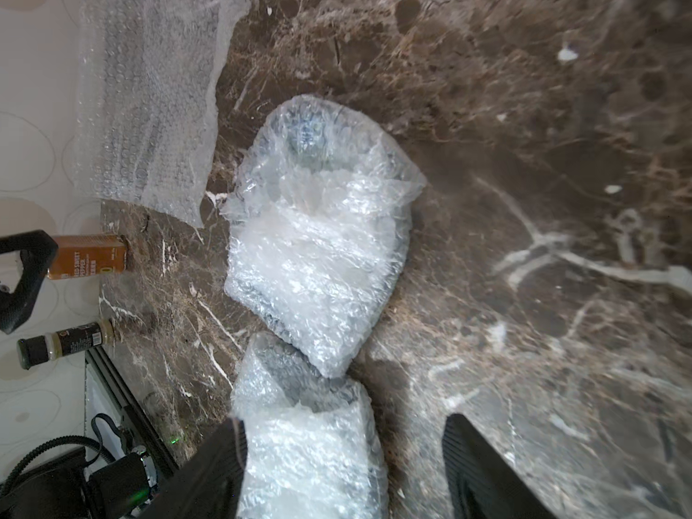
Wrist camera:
Q1. Need depth of the dark grey dinner plate at 310,132 from the camera. Use centimeters. Digits only.
A1. 19

Q2. What's the camera depth reading for the spot at pixel 223,59? Use centimeters. Digits only.
A2. 27

Q3. The spot at pixel 587,332 is how far from the camera? Use centimeters. Digits only.
A3. 14

Q4. what is distance of the spot at pixel 548,362 to the camera
Use centimeters. Digits only.
A4. 15

Q5. Work out whether the spot at pixel 646,298 or the spot at pixel 38,269 is the more distant one.
A5. spot at pixel 38,269

Q6. Is the distance from the camera to the spot at pixel 186,9 smaller than the distance from the camera to the spot at pixel 348,124? True or false?
A6. false

Q7. Measure the dark grey dinner plate at 310,132 to the spot at pixel 646,298, straight line. Use centimeters. Digits only.
A7. 18

